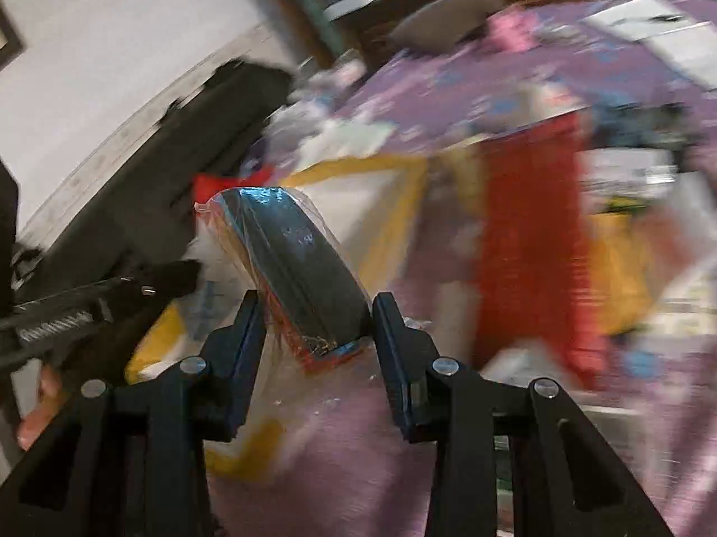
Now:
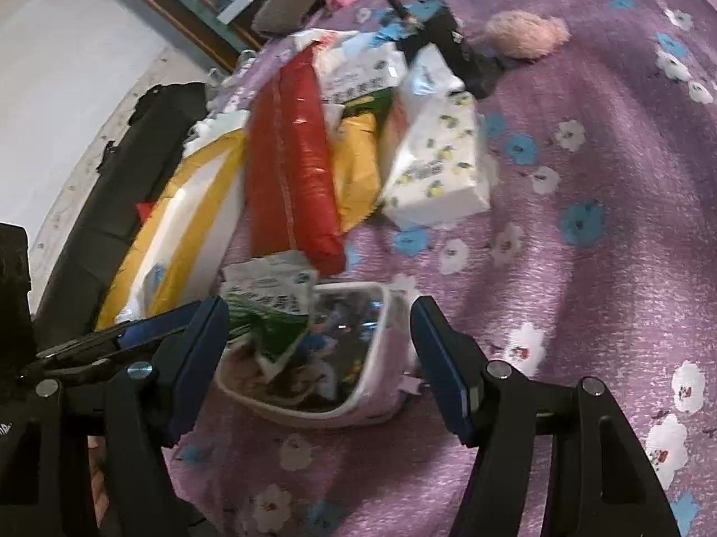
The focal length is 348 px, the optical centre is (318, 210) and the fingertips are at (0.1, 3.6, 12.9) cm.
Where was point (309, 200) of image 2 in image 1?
[582, 307]
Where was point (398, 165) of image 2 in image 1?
[666, 295]
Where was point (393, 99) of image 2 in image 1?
[649, 212]
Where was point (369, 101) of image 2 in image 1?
[623, 205]
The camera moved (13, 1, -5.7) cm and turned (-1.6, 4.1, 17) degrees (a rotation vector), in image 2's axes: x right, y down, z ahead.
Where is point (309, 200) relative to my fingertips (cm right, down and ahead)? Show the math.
Match in image 1: (582, 307)
Lens distortion: too large to triangulate
Depth: about 19.3 cm
Right of the camera = (x - centre x) * depth / focal length = (309 - 318) * 19.3 / 348 = -0.5 cm
Down from the camera = (y - centre y) * depth / focal length = (200 - 210) * 19.3 / 348 = -0.6 cm
From the fingertips = (right, down, depth) - fingertips = (-0.5, -0.6, 19.3) - (0.1, 3.6, 12.9) = (-0.6, -4.2, 6.4) cm
Between the fingers? no
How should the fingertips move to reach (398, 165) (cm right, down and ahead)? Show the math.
Match in image 1: (666, 295)
Lens distortion: too large to triangulate
Depth: about 16.7 cm
Right of the camera = (x - centre x) * depth / focal length = (398 - 318) * 16.7 / 348 = 3.8 cm
Down from the camera = (y - centre y) * depth / focal length = (165 - 210) * 16.7 / 348 = -2.2 cm
From the fingertips = (right, down, depth) - fingertips = (3.8, -2.2, 16.7) - (0.1, 3.6, 12.9) = (3.7, -5.8, 3.8) cm
Between the fingers? no
